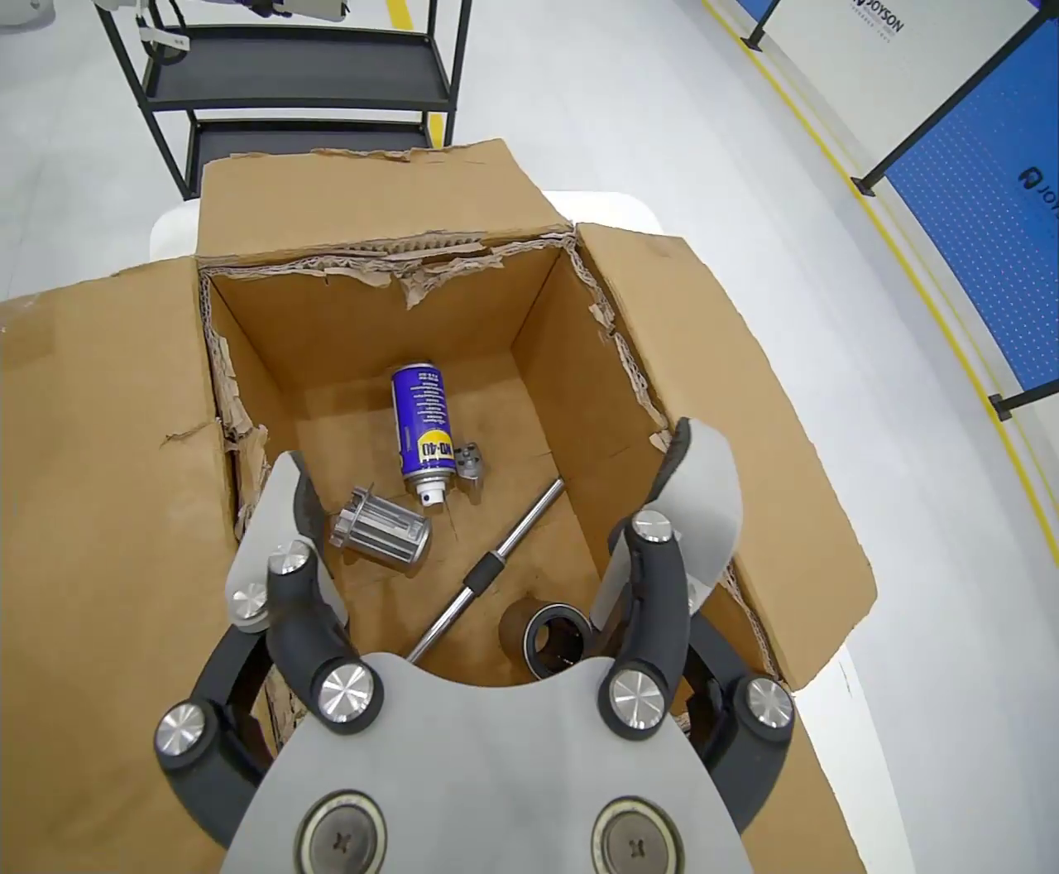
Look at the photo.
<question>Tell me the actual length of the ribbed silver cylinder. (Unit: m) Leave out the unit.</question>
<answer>0.067</answer>
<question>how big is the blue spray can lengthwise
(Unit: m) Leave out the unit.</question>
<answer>0.120</answer>
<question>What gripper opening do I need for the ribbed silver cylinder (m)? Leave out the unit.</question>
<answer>0.042</answer>
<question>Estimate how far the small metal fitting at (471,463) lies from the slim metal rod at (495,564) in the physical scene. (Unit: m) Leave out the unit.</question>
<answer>0.085</answer>
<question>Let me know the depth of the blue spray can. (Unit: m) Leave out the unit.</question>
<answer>0.323</answer>
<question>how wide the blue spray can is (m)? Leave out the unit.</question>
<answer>0.043</answer>
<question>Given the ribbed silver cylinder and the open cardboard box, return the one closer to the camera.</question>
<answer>ribbed silver cylinder</answer>
